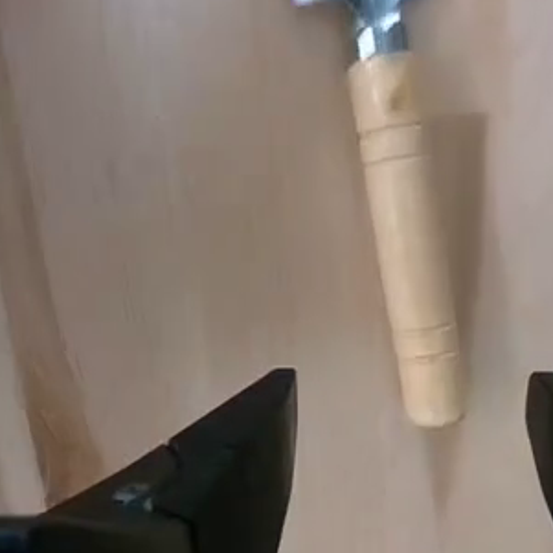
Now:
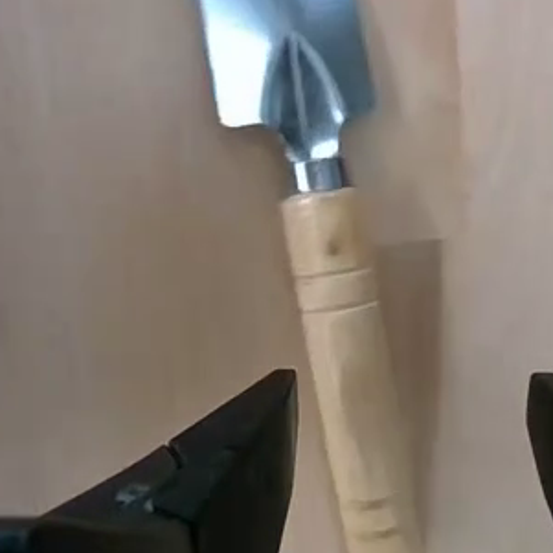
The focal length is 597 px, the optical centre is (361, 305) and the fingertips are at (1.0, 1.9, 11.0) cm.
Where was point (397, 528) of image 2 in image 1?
[443, 353]
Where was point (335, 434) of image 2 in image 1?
[389, 270]
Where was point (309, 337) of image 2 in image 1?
[370, 186]
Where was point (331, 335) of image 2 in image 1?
[391, 181]
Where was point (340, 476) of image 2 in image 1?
[393, 309]
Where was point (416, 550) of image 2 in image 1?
[457, 377]
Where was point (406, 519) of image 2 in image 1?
[451, 345]
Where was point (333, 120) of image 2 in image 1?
out of view
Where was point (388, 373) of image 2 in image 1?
[437, 220]
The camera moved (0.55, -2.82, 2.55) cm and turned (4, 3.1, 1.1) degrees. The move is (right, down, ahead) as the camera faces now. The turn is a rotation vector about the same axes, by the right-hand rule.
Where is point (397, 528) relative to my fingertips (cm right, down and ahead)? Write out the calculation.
Same point in image 1: (443, 353)
Lens distortion: small
Without the rotation = (443, 353) rotated by (-4, -3.1, -1.1) degrees = (412, 394)
Disparity in y = 394 - 528 = -134 px
Pixels from centre = 394 - 305 = 89 px
Depth = (focal length × move down - pixels from centre × move ahead) / disparity = (597 × (-2.82) - 89 × 2.55) / (-134) = (-1683.54 - 226.95) / (-134) = -1910.49 / (-134) = 14.3 cm
Right of the camera = (x - centre x) × depth / focal length = (397 - 361) × 14.3 / 597 = 0.9 cm
Down from the camera = (y - centre y) × depth / focal length = (528 - 305) × 14.3 / 597 = 5.3 cm
Offset = (right, down, depth) - fingertips = (0.9, 5.3, 14.3) - (1.0, 1.9, 11.0) = (-0.1, 3.4, 3.3) cm
Would closing now pinch that exact spot? no
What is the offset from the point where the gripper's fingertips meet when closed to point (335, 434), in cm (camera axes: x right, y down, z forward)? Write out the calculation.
Same point in image 1: (389, 270)
Lens distortion: small
Without the rotation = (389, 270) rotated by (-4, -3.1, -1.1) degrees = (356, 312)
Disparity in y = 312 - 434 = -122 px
Pixels from centre = 312 - 305 = 7 px
Depth = (focal length × move down - pixels from centre × move ahead) / disparity = (597 × (-2.82) - 7 × 2.55) / (-122) = (-1683.54 - 17.85) / (-122) = -1701.39 / (-122) = 13.9 cm
Right of the camera = (x - centre x) × depth / focal length = (335 - 361) × 13.9 / 597 = -0.6 cm
Down from the camera = (y - centre y) × depth / focal length = (434 - 305) × 13.9 / 597 = 3.0 cm
Offset = (right, down, depth) - fingertips = (-0.6, 3.0, 13.9) - (1.0, 1.9, 11.0) = (-1.6, 1.1, 2.9) cm
Would closing now pinch that exact spot? no
